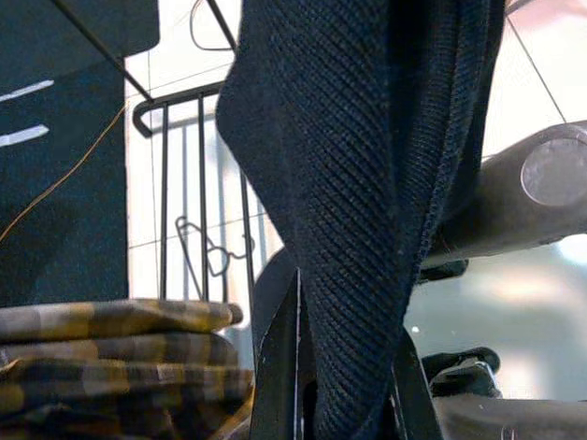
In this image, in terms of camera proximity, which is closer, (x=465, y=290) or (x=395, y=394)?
(x=395, y=394)

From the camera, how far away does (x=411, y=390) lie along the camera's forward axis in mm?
65

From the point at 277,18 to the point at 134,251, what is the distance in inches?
42.12

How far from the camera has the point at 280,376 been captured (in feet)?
0.213

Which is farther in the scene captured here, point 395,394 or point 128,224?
point 128,224

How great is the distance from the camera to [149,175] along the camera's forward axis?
1.111m

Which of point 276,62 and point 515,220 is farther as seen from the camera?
point 515,220

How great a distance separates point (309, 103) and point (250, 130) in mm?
48

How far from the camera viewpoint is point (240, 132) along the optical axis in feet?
0.371

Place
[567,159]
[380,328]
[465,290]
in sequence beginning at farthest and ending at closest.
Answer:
[465,290] → [567,159] → [380,328]

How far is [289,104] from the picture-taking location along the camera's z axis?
64mm

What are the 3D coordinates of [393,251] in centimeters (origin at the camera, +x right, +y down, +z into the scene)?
(1.6, 0.5, 6.1)

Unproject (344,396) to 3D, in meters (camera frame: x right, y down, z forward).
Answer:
(0.008, 0.028, 0.060)

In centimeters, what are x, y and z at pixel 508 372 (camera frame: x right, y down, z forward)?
(41.2, 29.1, 72.5)

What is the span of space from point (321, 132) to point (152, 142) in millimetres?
1193

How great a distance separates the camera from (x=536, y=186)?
0.982ft

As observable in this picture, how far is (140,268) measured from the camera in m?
1.013

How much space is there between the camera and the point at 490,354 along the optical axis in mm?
740

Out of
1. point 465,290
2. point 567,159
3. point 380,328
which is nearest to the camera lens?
point 380,328

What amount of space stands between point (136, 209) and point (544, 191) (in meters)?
1.014

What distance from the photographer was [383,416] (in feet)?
0.201

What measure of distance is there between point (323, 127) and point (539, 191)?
303 mm

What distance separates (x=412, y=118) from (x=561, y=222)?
29.2 cm
